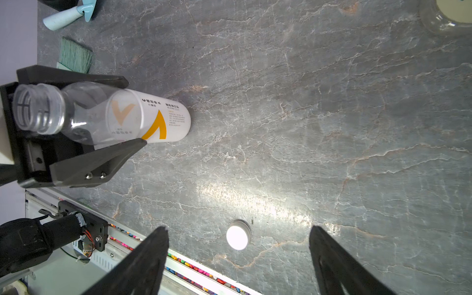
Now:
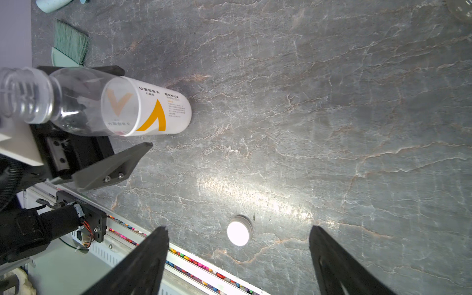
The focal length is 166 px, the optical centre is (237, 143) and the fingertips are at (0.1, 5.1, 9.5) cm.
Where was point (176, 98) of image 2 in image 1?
[176, 108]
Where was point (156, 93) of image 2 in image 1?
[157, 103]
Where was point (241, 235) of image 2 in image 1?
[240, 239]
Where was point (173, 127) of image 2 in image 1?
[173, 135]
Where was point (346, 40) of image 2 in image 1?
[333, 52]
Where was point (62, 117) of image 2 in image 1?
[72, 128]
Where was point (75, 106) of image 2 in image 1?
[83, 117]
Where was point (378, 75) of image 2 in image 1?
[363, 83]
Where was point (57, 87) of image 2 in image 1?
[68, 100]
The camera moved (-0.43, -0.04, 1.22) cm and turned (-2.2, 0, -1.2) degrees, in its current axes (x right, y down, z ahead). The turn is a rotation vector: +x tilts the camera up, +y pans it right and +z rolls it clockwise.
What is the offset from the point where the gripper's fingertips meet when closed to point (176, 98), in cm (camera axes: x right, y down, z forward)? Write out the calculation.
In image 1: (176, 108)
Lens distortion: small
Without the rotation = (176, 108) rotated by (2.2, 0, 1.2) degrees = (176, 100)
Disparity in y = 100 − 98 = 2 px, too small to triangulate
Estimated depth ≈ 24.7 cm
Right of the camera ≈ -9.1 cm
Down from the camera ≈ -6.2 cm
From the fingertips = (right, down, depth) − fingertips = (-9.1, -6.2, 24.7) − (0.1, 5.1, 9.5) = (-9.2, -11.3, 15.2) cm
Between the fingers? no
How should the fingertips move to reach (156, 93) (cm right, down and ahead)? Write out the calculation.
In image 1: (157, 103)
Lens distortion: small
Without the rotation = (157, 103) rotated by (2.2, 0, 1.2) degrees = (157, 94)
Disparity in x = 157 − 156 = 1 px, too small to triangulate
Estimated depth ≈ 21.5 cm
Right of the camera ≈ -10.5 cm
Down from the camera ≈ -6.1 cm
From the fingertips = (right, down, depth) − fingertips = (-10.5, -6.1, 21.5) − (0.1, 5.1, 9.5) = (-10.6, -11.2, 12.0) cm
Between the fingers? no
